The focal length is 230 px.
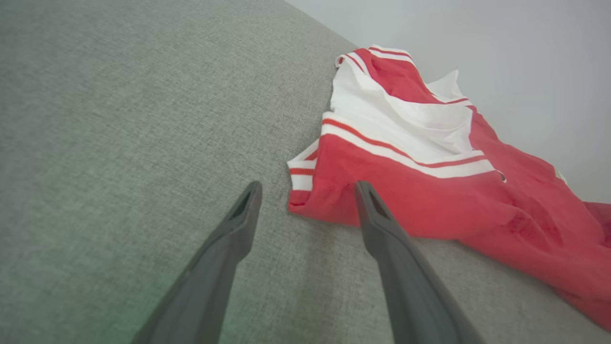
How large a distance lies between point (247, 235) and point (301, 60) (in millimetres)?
186

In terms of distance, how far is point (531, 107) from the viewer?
0.501m

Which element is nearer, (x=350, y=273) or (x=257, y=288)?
(x=257, y=288)

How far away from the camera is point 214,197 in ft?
0.361

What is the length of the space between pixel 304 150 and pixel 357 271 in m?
0.077

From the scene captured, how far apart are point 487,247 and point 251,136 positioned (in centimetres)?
17.7

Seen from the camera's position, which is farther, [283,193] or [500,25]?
[500,25]

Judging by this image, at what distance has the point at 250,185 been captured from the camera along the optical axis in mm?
103

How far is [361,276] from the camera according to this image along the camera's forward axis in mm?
121

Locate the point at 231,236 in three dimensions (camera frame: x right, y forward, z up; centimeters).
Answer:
(-2.5, 7.8, -1.8)

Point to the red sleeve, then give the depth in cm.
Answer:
(324, 201), 11.7 cm

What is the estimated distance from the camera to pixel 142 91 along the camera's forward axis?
0.124 meters

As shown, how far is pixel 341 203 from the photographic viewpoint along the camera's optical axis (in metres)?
0.120

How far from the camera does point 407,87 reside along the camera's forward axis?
0.242 meters

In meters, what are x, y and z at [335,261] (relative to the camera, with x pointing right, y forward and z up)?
(0.016, 0.120, -0.040)

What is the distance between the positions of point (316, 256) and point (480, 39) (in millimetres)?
576

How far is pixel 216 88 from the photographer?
14.6cm
